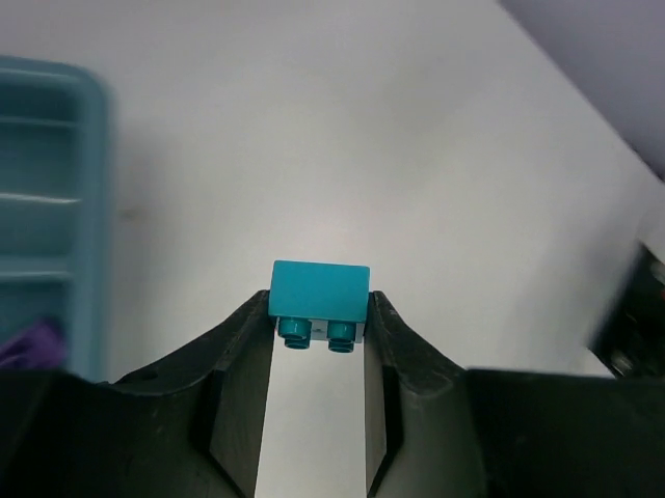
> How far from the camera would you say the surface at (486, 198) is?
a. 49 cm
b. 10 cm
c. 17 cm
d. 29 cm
a
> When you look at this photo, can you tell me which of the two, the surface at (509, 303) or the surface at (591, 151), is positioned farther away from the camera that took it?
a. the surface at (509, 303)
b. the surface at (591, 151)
b
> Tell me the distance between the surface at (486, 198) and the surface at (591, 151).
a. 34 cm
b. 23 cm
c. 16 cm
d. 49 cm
b
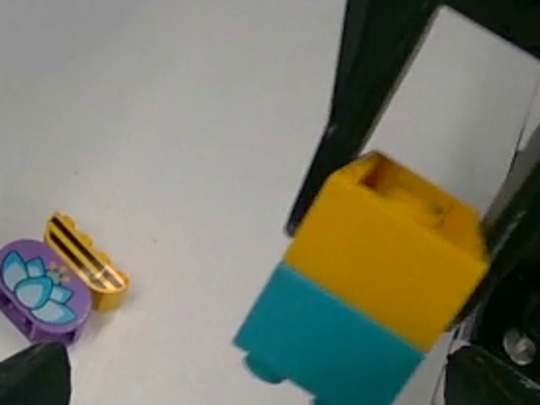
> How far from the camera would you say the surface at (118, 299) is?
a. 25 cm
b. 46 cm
b
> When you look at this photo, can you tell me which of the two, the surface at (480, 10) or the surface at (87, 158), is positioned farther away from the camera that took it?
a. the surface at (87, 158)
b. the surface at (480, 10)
a
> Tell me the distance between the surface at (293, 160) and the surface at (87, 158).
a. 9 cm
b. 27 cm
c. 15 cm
c
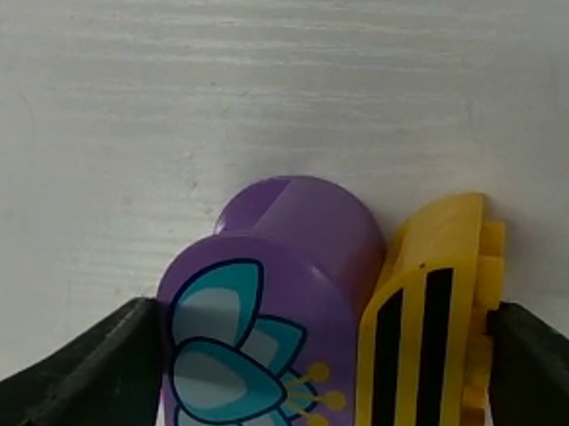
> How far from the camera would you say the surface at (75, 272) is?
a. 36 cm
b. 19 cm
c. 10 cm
b
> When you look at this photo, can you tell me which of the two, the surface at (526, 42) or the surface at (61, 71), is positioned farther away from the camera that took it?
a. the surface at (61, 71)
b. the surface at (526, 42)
a
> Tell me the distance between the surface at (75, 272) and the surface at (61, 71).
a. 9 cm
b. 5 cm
b
